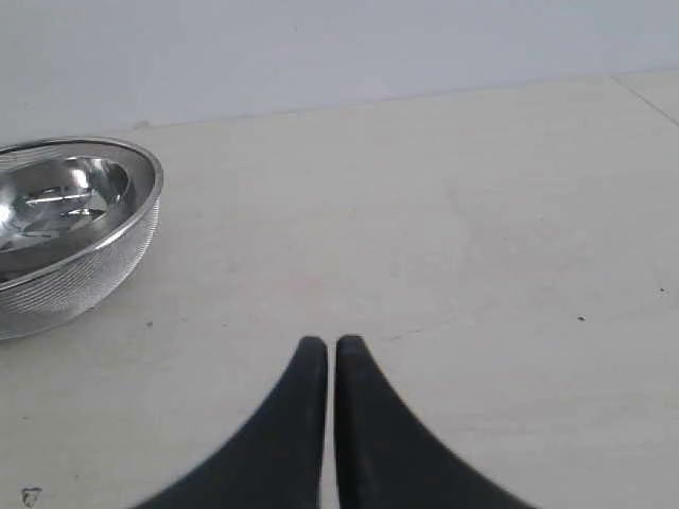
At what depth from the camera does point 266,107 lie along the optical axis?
0.654m

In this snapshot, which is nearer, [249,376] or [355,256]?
[249,376]

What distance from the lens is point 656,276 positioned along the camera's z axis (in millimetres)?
347

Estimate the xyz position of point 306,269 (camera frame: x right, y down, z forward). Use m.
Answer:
(-0.024, 0.028, 0.391)

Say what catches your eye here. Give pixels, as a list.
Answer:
- mesh bowl [65, 265]

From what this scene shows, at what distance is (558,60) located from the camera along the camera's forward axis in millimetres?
629

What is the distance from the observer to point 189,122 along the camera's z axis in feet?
2.170

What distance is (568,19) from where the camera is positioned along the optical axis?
23.60 inches

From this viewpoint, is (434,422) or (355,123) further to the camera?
(355,123)

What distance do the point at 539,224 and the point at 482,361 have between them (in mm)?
150

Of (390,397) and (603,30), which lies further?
(603,30)

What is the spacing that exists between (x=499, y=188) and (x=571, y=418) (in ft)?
0.760

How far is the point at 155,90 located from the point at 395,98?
0.293 metres

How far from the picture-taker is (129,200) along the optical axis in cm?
37.3

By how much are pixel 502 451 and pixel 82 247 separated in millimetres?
268

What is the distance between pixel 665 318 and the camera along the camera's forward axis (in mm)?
316

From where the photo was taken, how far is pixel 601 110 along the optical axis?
0.561 meters

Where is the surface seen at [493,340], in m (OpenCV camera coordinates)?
(0.093, 0.065, 0.315)
